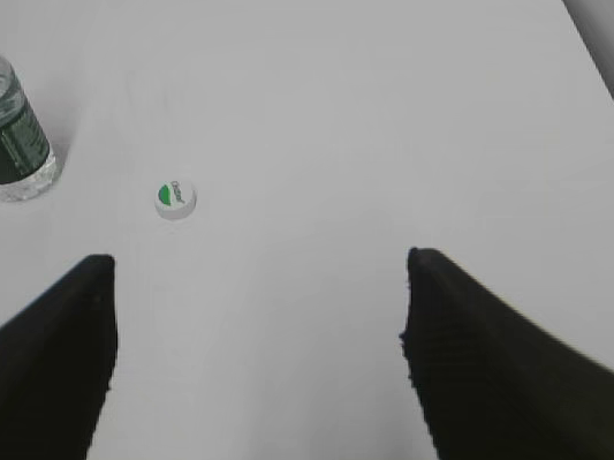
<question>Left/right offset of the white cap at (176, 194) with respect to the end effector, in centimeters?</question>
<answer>5.9 cm to the left</answer>
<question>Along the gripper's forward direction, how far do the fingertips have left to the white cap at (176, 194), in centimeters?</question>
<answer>28.2 cm</answer>
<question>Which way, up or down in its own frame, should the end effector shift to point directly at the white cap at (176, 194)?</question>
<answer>down</answer>
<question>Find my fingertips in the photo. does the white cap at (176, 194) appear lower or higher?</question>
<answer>higher</answer>
